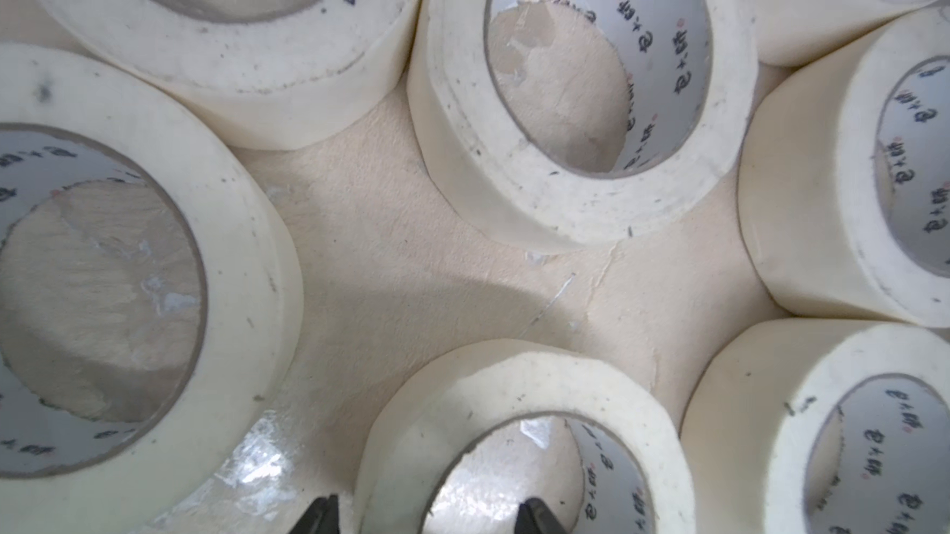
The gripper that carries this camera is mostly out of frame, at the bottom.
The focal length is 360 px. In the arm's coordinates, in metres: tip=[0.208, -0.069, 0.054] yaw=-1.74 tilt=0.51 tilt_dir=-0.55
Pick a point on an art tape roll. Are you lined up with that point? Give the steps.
Art tape roll: pixel (45, 479)
Where the gripper would land: (431, 512)
Error right in the picture ≈ -0.094 m
Error up in the picture ≈ 0.011 m
Picture right, in the arm's axes = (cos(yaw), sin(yaw)) = (cos(-1.74), sin(-1.74)) = (-0.168, -0.986)
Picture up, in the arm's axes = (-sin(yaw), cos(yaw)) = (0.986, -0.168)
Move = error right · picture right + error up · picture up = -0.094 · (-0.168, -0.986) + 0.011 · (0.986, -0.168) = (0.027, 0.091) m
Goal = tip + move = (0.208, -0.069) + (0.027, 0.091) = (0.235, 0.022) m
Distance to move = √(0.027² + 0.091²) = 0.095 m
Lined up (within 0.02 m)? 0.095 ≥ 0.02, so no
